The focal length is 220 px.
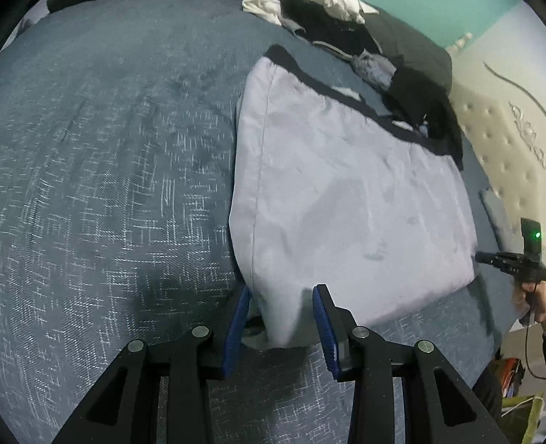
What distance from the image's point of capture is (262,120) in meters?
0.17

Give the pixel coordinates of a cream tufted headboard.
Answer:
(511,135)

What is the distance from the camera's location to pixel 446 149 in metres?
0.38

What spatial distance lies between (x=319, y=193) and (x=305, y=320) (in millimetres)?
98

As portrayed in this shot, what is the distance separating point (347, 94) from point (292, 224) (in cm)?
24.7

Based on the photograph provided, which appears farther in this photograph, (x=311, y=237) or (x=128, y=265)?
(x=311, y=237)

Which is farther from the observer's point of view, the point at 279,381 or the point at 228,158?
the point at 228,158

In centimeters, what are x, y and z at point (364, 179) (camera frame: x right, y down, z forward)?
(9.3, -4.4, 21.3)

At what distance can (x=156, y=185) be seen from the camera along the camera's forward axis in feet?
0.48

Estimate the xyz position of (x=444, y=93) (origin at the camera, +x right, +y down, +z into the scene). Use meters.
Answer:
(0.456, -0.353, 0.392)

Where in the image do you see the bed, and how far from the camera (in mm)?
(98, 200), 121 mm

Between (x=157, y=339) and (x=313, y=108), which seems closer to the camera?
(x=157, y=339)

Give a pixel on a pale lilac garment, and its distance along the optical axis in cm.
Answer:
(351, 200), 18.9 cm

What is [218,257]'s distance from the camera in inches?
5.92

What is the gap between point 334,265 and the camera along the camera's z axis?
0.481 ft

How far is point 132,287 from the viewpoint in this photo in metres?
0.12

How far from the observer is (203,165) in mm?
170

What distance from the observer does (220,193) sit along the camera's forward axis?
6.59 inches

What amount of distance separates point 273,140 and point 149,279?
139 millimetres

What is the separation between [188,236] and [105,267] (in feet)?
0.20
